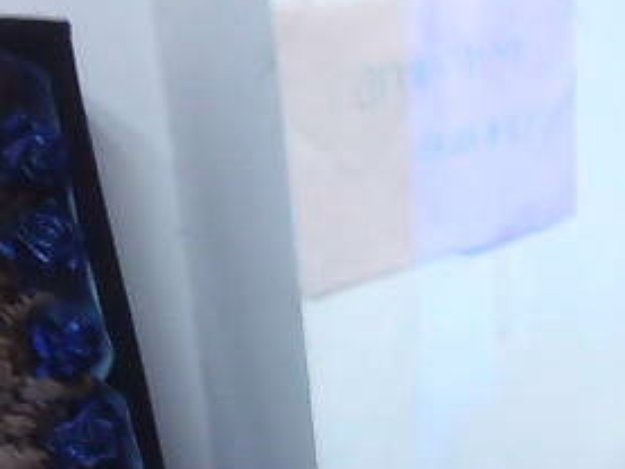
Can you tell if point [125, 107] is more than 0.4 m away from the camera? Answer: yes
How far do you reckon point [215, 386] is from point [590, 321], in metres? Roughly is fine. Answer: About 0.35 m.
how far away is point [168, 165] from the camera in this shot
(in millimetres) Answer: I'd estimate 905 mm.
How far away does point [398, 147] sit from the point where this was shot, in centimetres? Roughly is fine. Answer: 79 cm or so.
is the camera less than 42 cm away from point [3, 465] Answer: no
